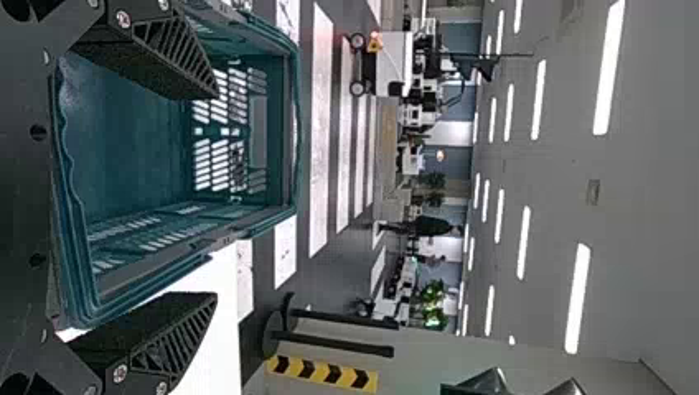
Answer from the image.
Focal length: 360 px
distance from camera to pixel (328, 76)? Answer in m.
3.50
Q: distance between pixel (567, 308) and pixel (419, 71)? Answer in m.
6.23
depth of pixel (419, 71)
Answer in m.
8.50
How far back from the lens is pixel (698, 162)? Answer in m.
2.26
what is distance of pixel (684, 144) to the camera
Answer in m.
2.38
Now find how far pixel (698, 162) is from pixel (328, 76). Answer in m.
2.89
